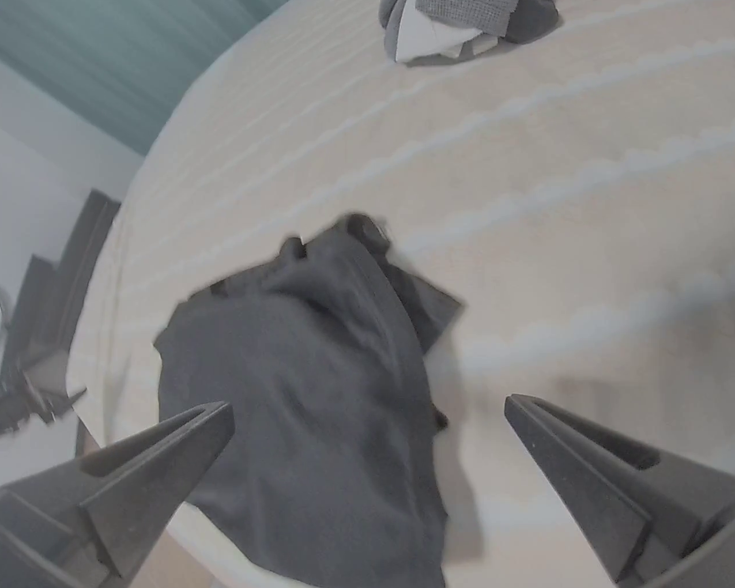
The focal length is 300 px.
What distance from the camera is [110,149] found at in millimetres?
1749

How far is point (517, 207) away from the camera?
15.7cm

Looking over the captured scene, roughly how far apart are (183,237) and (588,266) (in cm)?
49.1

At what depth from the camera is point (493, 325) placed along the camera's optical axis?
0.488 ft

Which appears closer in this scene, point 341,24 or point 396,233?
point 396,233

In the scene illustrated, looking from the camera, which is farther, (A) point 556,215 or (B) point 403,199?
(B) point 403,199

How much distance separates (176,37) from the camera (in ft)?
3.579

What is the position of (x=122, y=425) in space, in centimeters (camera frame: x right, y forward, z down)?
(-36.9, 36.1, 21.2)

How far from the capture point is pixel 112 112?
1.517 m

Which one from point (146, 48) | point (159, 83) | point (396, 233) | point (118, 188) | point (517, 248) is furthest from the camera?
point (118, 188)

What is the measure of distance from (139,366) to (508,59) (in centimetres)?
57.5

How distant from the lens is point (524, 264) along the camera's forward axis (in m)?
0.147

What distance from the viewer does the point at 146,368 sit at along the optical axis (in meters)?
0.357

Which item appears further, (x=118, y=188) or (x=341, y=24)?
(x=118, y=188)

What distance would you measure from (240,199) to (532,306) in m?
0.334

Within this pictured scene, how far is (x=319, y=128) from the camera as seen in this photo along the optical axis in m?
0.293

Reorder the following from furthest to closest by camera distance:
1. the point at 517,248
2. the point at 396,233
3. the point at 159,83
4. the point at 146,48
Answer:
the point at 159,83
the point at 146,48
the point at 396,233
the point at 517,248

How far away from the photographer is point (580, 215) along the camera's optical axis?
0.445 feet

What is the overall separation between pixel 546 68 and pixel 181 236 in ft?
1.648

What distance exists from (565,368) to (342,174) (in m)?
0.218

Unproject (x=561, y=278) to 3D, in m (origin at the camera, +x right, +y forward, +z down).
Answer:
(0.098, 0.135, -0.006)

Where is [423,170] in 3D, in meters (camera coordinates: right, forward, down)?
(0.041, 0.200, -0.087)

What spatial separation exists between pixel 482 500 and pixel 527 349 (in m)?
0.077
